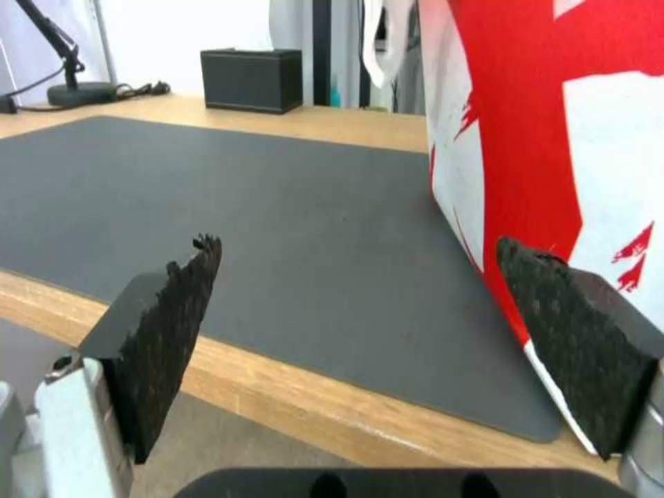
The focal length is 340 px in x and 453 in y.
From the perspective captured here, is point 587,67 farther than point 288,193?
No

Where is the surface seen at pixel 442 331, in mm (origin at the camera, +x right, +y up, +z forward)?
(75, -43, 230)

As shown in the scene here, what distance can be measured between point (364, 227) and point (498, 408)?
0.617 feet

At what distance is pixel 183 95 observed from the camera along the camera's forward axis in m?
0.909

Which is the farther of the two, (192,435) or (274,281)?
(192,435)

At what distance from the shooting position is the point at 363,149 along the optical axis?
1.743 feet

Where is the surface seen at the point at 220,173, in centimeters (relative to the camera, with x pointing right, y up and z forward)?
(-15.2, 7.4, 45.3)

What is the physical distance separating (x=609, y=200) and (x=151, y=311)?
0.597 ft

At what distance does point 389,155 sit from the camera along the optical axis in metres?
0.513

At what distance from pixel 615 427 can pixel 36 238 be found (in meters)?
0.441

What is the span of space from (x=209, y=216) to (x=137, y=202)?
0.099m

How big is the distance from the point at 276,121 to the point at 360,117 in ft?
0.606

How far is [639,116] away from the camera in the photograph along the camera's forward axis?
13.5cm

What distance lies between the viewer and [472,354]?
0.699 feet

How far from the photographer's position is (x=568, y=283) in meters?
0.092

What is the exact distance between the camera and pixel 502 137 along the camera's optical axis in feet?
0.644

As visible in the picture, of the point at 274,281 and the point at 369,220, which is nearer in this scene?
the point at 274,281

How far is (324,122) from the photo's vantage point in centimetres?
69.0

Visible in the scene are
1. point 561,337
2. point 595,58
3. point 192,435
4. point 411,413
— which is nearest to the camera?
point 561,337

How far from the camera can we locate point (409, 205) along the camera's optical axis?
0.381 m

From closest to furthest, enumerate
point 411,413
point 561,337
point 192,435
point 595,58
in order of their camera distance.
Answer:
1. point 561,337
2. point 595,58
3. point 411,413
4. point 192,435

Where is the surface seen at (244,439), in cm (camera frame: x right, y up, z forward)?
(-27.8, -45.2, 105.2)

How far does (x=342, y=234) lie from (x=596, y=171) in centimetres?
21.5
